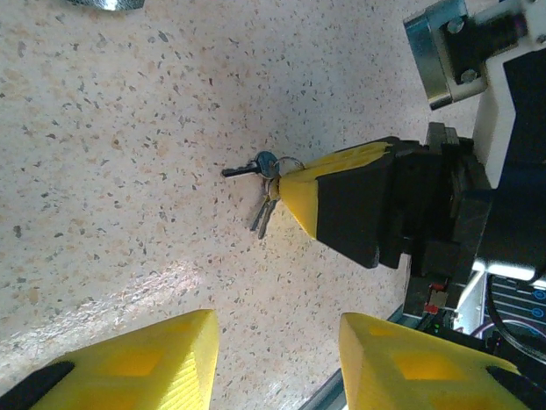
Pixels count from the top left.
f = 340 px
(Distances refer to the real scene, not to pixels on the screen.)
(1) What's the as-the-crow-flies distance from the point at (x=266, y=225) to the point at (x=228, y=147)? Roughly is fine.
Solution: 5 cm
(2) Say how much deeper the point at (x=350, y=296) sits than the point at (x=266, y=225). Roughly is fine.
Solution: 8 cm
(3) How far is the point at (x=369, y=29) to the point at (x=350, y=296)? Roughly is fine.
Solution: 22 cm
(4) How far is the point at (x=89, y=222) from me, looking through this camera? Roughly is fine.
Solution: 14 cm
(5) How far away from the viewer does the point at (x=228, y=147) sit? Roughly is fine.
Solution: 18 cm
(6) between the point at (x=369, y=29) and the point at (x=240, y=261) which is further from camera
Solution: the point at (x=369, y=29)
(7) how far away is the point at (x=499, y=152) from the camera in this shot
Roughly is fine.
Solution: 14 cm
